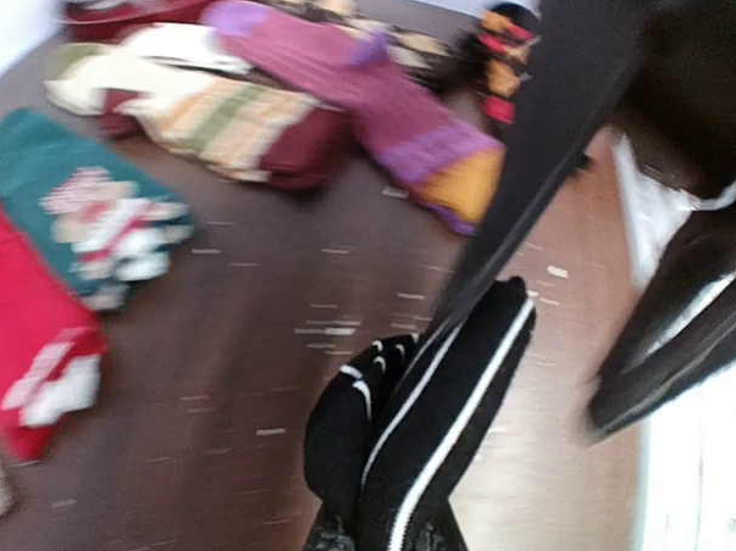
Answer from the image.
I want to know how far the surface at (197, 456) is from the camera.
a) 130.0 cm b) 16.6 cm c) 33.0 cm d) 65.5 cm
b
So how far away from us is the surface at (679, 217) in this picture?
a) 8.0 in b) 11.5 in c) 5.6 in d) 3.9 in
b
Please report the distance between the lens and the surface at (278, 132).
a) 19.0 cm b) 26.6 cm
b
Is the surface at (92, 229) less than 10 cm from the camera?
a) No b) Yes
a
